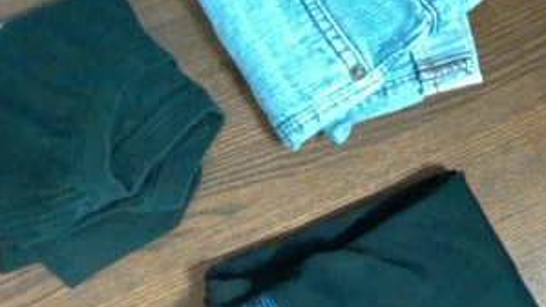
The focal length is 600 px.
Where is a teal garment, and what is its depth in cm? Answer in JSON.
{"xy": [61, 121], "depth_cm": 33.7}
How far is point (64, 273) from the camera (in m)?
0.346
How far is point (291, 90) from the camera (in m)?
0.344
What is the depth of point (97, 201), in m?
0.328
